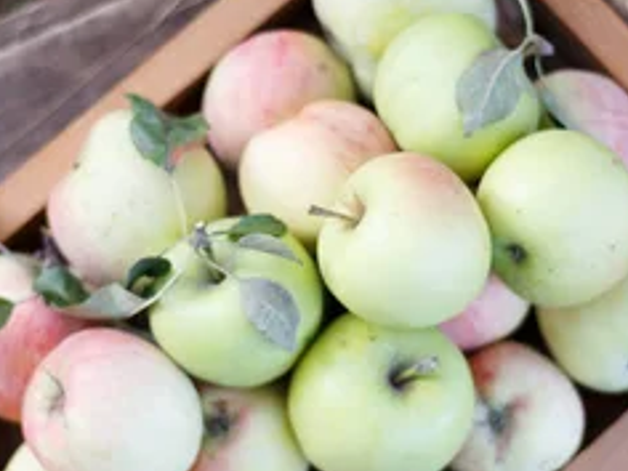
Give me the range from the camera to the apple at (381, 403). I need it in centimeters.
Depth: 71.8 centimeters.
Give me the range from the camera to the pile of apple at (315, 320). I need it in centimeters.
Depth: 74.4 centimeters.
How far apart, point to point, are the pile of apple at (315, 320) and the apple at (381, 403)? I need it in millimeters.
Roughly 49 millimeters in a straight line.
